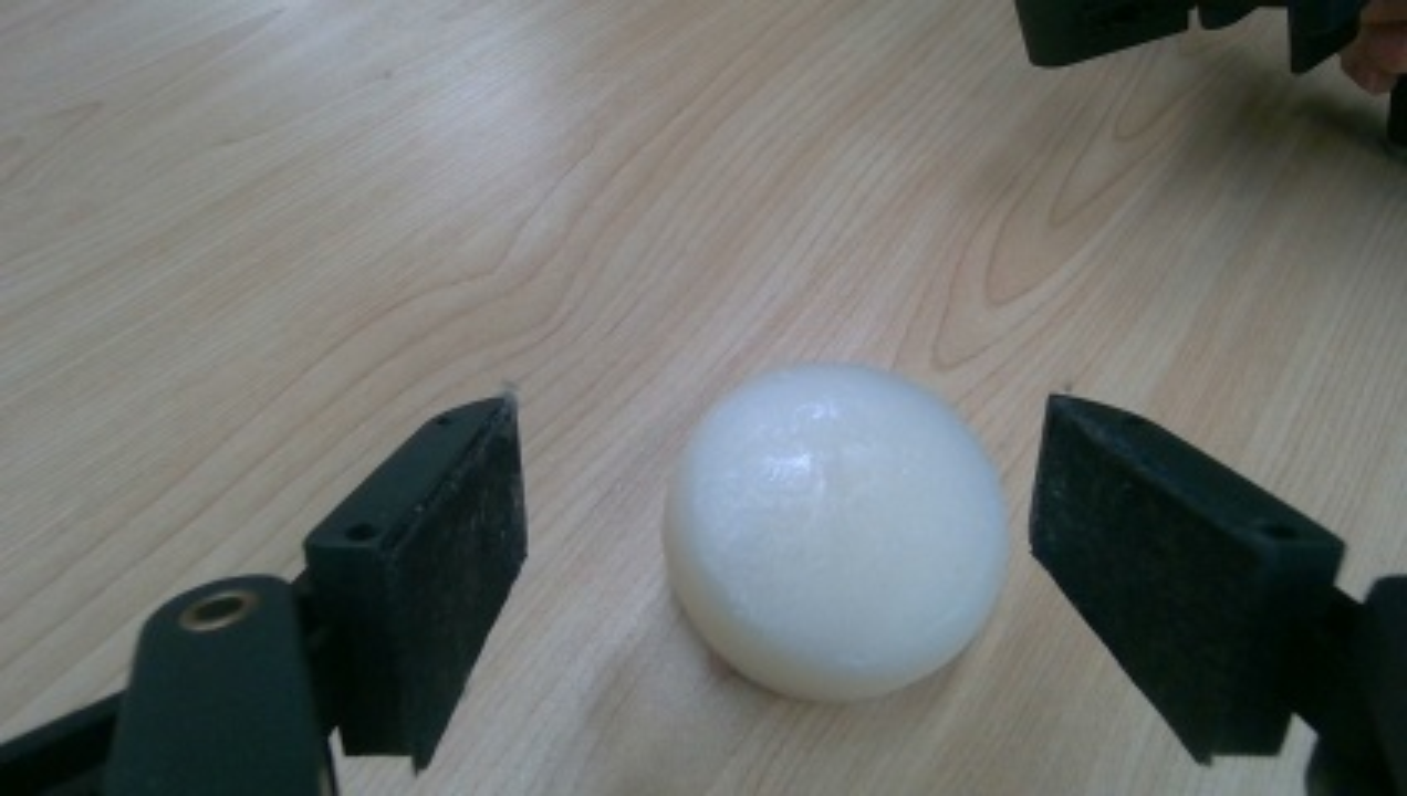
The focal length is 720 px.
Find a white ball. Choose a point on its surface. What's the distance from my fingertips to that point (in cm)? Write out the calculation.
Where the fingertips would meet: pixel (765, 446), depth ≈ 11.4 cm
White ball: pixel (837, 509), depth ≈ 13.0 cm
Forward = object depth - fingertip depth = 13.0 - 11.4 = 1.6 cm
Right of the fingertips ≈ 1.4 cm
Down from the fingertips ≈ 1.2 cm
Total distance = √(forward² + right² + down²) = √(1.6² + 1.4² + 1.2²) = 2.4 cm
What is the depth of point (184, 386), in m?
0.186
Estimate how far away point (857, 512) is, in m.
0.129
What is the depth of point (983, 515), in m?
0.132
